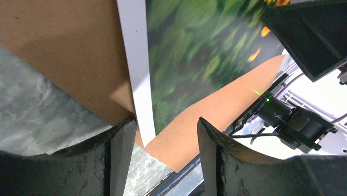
Input: Which way should the end effector shift to line up with the plain brown cardboard backing board near (x=61, y=49), left or right?
Output: left
